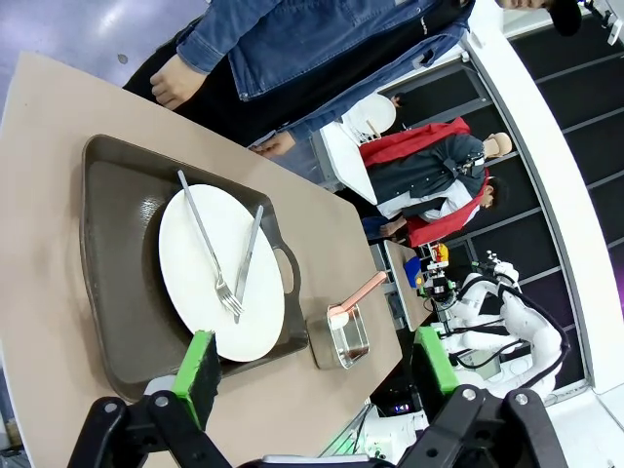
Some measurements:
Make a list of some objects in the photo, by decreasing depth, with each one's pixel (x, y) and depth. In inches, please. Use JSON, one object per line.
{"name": "brush with wooden handle", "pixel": [338, 317], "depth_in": 27.2}
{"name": "silver knife", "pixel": [243, 273], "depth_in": 20.4}
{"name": "silver fork", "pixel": [226, 297], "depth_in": 18.4}
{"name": "white plate", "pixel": [188, 270], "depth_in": 16.7}
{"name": "dark brown tray", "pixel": [128, 188], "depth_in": 15.2}

